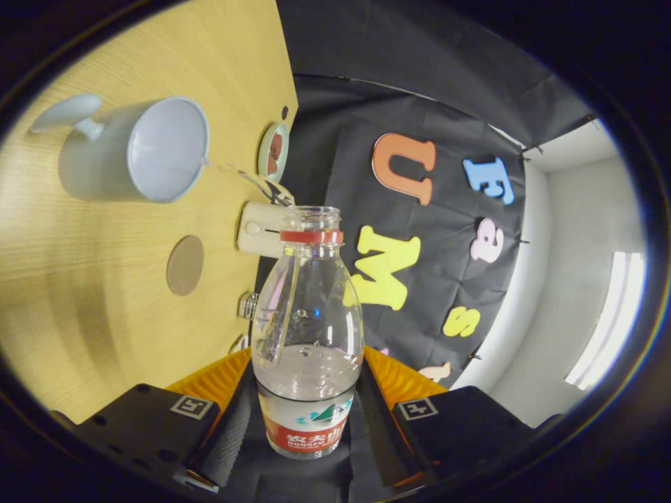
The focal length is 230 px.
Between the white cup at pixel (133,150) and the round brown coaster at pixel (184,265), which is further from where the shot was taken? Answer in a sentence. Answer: The round brown coaster sits farther back.
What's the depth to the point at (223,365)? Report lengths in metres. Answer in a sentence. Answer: I'd say 0.099 metres.
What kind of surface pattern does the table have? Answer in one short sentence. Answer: The table has a light wood-grain pattern.
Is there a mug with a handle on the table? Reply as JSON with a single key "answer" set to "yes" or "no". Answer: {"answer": "yes"}
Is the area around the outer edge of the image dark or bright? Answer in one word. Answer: Dark
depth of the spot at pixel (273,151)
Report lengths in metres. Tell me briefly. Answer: 0.532 metres.
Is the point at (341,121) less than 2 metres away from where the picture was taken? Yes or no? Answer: Yes.
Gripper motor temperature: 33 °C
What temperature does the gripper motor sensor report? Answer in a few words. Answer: 33 °C
